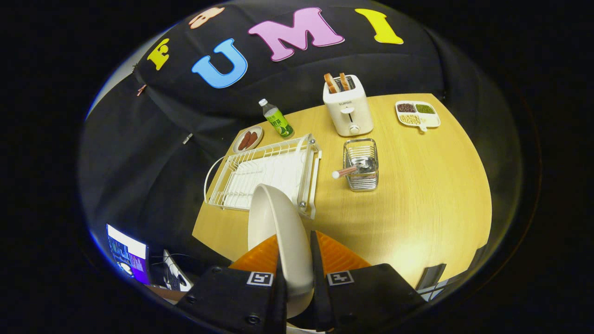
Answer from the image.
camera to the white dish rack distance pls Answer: 55.0 centimetres
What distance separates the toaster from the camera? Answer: 35.8 centimetres
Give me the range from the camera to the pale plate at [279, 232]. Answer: 10.4 centimetres
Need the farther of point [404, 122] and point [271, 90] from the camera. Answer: point [271, 90]
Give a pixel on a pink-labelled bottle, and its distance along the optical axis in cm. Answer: not found
